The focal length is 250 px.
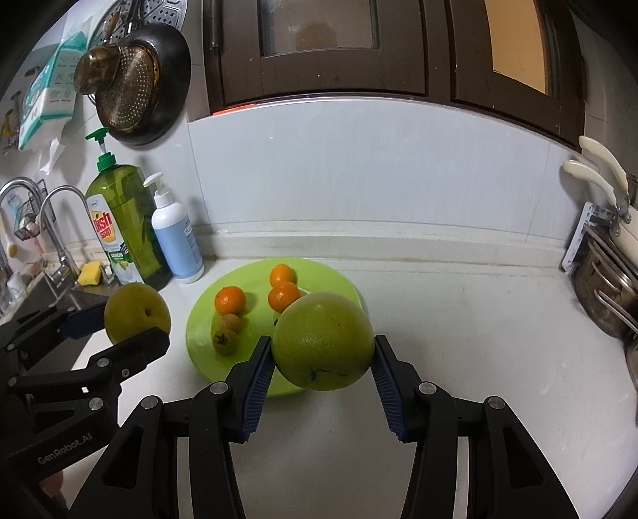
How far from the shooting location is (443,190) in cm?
32.3

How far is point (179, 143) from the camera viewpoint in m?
0.307

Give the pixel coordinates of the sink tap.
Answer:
(51,230)

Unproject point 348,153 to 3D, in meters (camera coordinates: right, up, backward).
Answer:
(0.036, 0.166, -0.310)

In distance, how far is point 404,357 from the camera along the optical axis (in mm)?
251

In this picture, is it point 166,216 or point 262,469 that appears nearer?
point 262,469

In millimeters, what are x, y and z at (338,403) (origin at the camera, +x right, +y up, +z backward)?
(15, -125, -215)

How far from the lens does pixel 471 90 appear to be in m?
0.260

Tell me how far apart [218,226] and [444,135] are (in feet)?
1.290

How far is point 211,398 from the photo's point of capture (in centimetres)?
6.9

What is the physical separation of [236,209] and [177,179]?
0.126 metres

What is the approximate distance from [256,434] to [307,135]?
36.0cm

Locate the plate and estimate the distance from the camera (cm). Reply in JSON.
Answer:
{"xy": [199, 323], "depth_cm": 28.2}

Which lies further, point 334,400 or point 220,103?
point 220,103

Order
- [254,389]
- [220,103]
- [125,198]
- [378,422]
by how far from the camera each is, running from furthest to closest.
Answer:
[220,103]
[125,198]
[378,422]
[254,389]

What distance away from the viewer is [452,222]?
35.3cm

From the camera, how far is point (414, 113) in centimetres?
26.0

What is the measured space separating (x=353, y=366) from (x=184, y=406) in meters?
0.070

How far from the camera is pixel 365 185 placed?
1.107 ft

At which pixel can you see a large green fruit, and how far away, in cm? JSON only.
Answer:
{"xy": [323, 339], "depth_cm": 9.8}
